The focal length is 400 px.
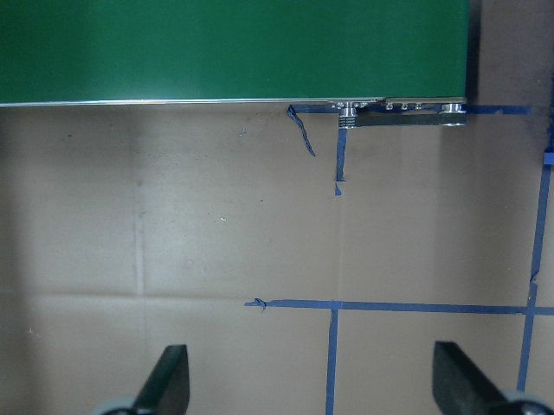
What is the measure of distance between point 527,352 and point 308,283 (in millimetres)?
286

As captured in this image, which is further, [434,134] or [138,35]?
[434,134]

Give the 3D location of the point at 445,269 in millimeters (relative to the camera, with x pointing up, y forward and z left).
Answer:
(-75, 490, -203)

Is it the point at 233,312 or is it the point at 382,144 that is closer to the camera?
the point at 382,144

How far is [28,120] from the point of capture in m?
0.491

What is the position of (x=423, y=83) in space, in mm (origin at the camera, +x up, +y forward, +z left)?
(121, 393, -141)

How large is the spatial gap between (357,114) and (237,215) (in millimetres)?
186

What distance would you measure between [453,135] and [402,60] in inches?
4.98

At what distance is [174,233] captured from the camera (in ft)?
1.647

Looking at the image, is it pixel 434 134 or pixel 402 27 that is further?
pixel 434 134

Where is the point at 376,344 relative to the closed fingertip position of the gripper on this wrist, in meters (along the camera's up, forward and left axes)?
(-0.115, 0.347, -0.112)

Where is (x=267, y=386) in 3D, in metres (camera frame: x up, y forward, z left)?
(-0.234, 0.523, 0.014)

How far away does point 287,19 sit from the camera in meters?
0.395

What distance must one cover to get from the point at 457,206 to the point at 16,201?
545 mm

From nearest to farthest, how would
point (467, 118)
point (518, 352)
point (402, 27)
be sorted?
point (402, 27)
point (467, 118)
point (518, 352)

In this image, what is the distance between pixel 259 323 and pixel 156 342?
0.138 m

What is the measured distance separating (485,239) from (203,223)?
13.43 inches

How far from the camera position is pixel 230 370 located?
523mm

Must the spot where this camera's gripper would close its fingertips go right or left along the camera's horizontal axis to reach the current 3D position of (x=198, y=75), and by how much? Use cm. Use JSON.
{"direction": "left", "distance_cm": 9.2}

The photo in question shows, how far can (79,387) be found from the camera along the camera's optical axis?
538 mm

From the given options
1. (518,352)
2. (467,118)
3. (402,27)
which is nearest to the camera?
(402,27)

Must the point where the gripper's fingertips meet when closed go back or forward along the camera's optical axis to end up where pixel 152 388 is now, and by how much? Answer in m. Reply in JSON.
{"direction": "back", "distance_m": 0.045}

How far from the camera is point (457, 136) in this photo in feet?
1.533

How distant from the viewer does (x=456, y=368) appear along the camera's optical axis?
0.126 metres

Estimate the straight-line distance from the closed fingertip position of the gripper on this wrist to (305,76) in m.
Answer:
0.305

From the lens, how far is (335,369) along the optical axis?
51.5cm

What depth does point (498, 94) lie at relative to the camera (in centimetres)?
45.8
